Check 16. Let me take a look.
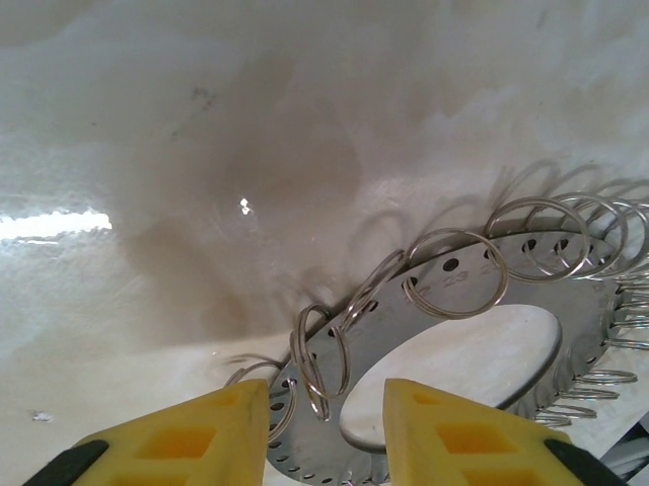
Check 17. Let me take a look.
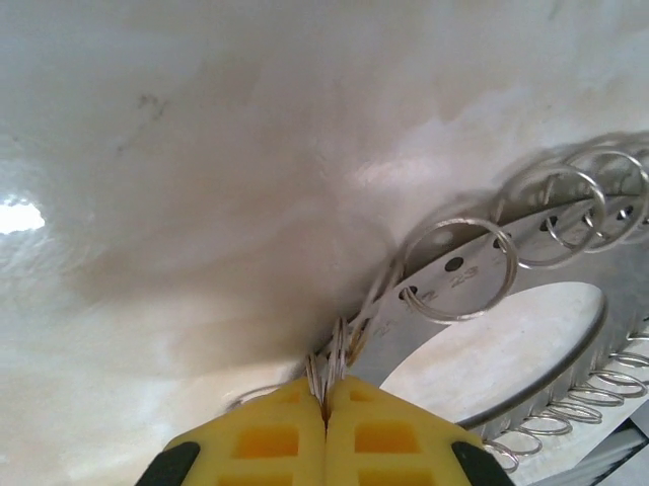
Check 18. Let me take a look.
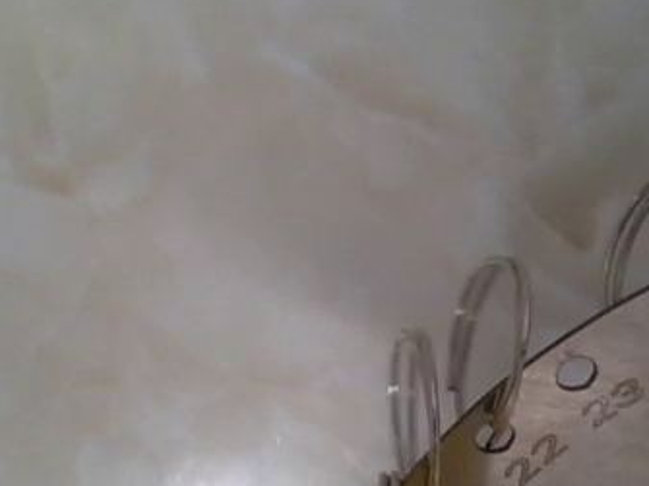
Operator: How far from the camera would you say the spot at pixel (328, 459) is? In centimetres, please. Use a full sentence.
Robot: The spot at pixel (328, 459) is at a depth of 13.3 cm.
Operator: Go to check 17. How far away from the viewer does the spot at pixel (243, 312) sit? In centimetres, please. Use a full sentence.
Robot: The distance between the camera and the spot at pixel (243, 312) comes out to 8.2 cm.
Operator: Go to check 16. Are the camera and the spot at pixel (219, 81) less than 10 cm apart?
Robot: Yes
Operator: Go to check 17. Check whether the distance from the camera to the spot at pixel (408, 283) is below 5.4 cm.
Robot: No
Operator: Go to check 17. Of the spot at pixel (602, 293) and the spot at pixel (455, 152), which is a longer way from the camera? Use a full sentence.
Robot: Of the spot at pixel (602, 293) and the spot at pixel (455, 152), the one with the larger depth is the spot at pixel (602, 293).
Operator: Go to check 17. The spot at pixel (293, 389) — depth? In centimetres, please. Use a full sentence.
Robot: From the look of it, the spot at pixel (293, 389) is 8.3 cm from the camera.
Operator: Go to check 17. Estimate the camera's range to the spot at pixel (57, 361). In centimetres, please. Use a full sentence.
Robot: The distance between the camera and the spot at pixel (57, 361) comes out to 7.5 cm.
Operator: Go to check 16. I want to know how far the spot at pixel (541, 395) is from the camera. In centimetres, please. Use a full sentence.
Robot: The spot at pixel (541, 395) has a depth from the camera of 17.5 cm.
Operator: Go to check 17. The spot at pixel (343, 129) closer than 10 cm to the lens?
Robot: Yes
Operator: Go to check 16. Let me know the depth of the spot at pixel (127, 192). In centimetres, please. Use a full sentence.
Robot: The photo places the spot at pixel (127, 192) at a depth of 6.9 cm.
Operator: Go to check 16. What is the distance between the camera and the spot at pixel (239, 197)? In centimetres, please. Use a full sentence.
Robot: The z-distance from the camera to the spot at pixel (239, 197) is 7.6 cm.
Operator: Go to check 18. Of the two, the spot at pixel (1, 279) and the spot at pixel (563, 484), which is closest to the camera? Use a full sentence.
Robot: Between the spot at pixel (1, 279) and the spot at pixel (563, 484), the lens is nearest to the spot at pixel (563, 484).
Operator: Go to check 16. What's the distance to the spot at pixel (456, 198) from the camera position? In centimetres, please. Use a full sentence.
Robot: The distance from the camera to the spot at pixel (456, 198) is 9.2 cm.
